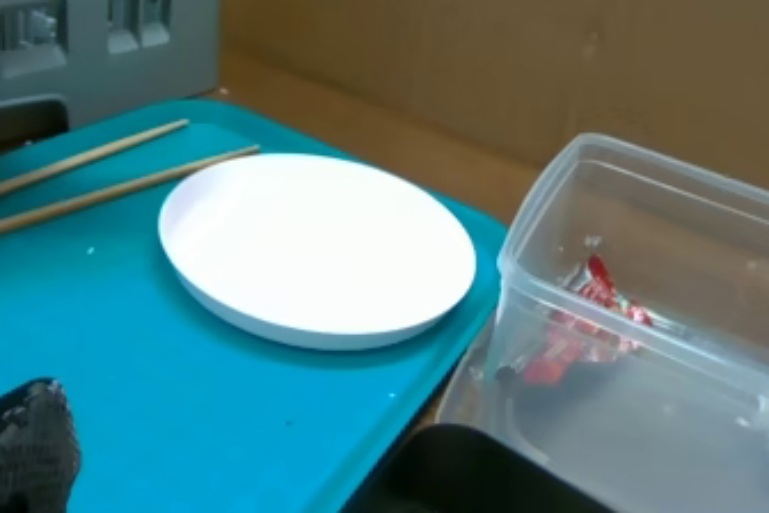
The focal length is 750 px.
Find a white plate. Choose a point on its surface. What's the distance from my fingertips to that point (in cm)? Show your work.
Where the fingertips would meet: pixel (424, 420), depth: about 9.5 cm
White plate: pixel (319, 250), depth: about 45.0 cm
Ahead = object depth - fingertip depth = 45.0 - 9.5 = 35.5 cm
Right of the fingertips: about -6.4 cm
Down from the fingertips: about 2.7 cm
Straight-line distance = sqrt(ahead^2 + right^2 + down^2) = sqrt(35.5^2 + (-6.4)^2 + 2.7^2) = 36.2 cm
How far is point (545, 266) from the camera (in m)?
0.392
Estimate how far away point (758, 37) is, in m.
0.547
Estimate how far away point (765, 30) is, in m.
0.543
